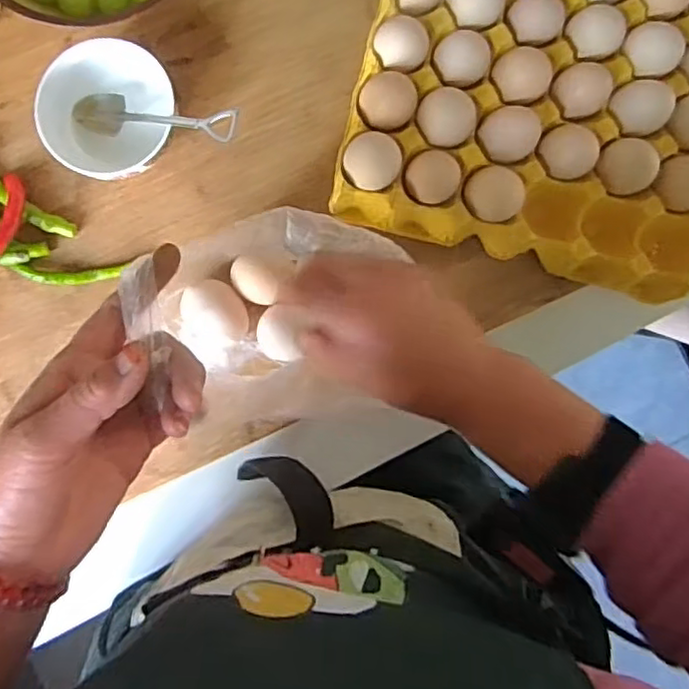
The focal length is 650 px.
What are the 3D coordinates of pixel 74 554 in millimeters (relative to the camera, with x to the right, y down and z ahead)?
(-130, 95, 328)

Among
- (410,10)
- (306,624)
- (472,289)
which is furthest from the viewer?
(472,289)

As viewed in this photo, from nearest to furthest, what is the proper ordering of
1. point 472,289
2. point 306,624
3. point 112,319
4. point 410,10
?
1. point 306,624
2. point 112,319
3. point 410,10
4. point 472,289

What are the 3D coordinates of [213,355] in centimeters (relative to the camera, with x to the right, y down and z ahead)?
(-10.1, 0.3, 50.1)

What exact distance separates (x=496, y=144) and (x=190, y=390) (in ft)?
1.03

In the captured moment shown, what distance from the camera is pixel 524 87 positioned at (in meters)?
0.49

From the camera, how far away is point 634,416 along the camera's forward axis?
143.8 centimetres

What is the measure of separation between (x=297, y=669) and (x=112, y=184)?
39.4 cm

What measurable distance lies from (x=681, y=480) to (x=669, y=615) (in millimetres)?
62

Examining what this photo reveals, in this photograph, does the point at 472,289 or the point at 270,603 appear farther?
the point at 472,289

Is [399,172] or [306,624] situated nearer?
[306,624]

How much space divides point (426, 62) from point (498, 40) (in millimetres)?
60

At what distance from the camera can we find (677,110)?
505 mm

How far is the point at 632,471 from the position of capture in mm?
352

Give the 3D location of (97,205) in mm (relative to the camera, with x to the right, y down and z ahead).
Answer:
(-201, -115, 504)

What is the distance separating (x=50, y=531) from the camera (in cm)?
30.9

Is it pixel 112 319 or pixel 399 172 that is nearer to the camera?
pixel 112 319

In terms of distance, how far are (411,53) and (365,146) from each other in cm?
8.2

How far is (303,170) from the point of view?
513mm

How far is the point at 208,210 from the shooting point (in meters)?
0.51

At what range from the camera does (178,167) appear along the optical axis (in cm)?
51.1

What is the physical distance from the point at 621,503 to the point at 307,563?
0.16m

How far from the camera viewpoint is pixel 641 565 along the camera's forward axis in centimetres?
34.8
